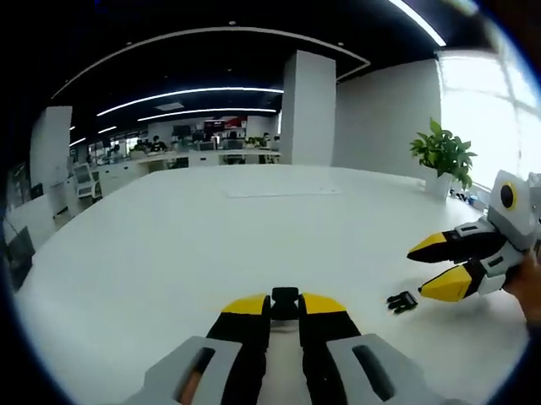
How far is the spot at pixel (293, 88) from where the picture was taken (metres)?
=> approx. 2.650 m
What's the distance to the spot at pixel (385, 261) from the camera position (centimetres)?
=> approx. 17.8 cm
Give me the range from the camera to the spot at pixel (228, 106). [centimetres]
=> approx. 458.0 cm
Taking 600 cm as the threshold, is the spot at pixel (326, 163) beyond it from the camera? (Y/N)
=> N
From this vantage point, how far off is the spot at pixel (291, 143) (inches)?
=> approx. 118.2 in
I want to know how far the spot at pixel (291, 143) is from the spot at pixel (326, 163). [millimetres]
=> approx. 770 mm
